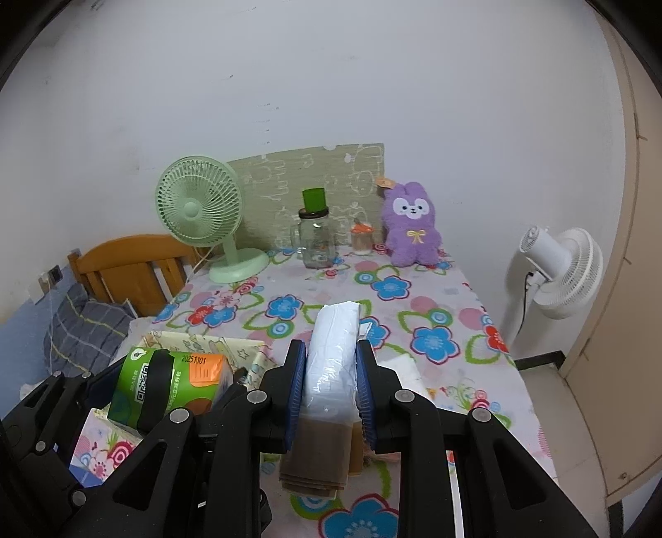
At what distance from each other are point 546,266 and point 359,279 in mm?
536

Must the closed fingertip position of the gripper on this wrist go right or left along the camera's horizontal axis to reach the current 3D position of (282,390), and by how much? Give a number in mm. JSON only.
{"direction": "left", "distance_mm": 17}

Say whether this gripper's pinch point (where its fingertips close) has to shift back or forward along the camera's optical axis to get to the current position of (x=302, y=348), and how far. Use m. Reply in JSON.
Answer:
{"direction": "back", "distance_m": 0.018}

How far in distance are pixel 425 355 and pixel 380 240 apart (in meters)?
0.430

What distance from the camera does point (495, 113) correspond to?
1.553ft

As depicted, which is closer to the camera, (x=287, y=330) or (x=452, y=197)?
(x=287, y=330)

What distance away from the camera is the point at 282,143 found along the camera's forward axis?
0.592 meters

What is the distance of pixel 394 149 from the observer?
57.9 centimetres

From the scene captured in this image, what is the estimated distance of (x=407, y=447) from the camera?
2.34 inches

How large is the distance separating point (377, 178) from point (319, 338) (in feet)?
1.973

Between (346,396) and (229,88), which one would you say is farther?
(229,88)

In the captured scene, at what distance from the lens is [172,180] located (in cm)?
43.2

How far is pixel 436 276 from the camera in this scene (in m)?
0.531

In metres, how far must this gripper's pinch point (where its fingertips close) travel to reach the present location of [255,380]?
0.142

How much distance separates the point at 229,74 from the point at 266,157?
286mm

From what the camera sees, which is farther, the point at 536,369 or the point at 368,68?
the point at 536,369

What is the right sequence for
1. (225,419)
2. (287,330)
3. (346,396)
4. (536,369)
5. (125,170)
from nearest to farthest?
(225,419) → (346,396) → (287,330) → (125,170) → (536,369)

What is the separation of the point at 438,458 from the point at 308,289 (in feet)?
1.633

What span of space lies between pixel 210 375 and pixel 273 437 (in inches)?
2.36

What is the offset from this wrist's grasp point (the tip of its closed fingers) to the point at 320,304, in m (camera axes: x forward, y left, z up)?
(0.360, 0.017, -0.004)

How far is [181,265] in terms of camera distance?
2.619 feet

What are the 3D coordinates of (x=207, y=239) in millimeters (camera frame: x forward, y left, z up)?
(523, 273, 99)

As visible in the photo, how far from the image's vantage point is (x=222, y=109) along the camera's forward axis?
0.538m

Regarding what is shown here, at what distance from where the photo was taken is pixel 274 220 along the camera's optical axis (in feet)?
2.328

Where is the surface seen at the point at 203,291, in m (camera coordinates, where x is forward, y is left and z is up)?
(0.581, 0.312, -0.020)

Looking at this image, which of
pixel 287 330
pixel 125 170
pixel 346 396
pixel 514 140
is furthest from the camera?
pixel 125 170

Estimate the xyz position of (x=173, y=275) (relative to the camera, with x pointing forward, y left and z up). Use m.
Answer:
(0.800, 0.562, 0.028)
